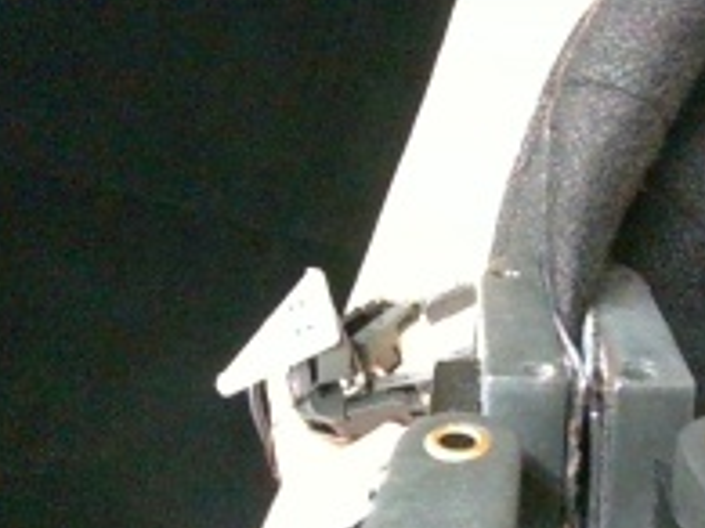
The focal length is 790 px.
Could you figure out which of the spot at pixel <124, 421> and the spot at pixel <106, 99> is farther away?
the spot at pixel <124, 421>
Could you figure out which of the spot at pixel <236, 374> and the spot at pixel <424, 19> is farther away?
the spot at pixel <424, 19>
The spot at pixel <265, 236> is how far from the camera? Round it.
1.4 metres
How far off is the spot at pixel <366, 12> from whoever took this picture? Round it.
1.3 metres
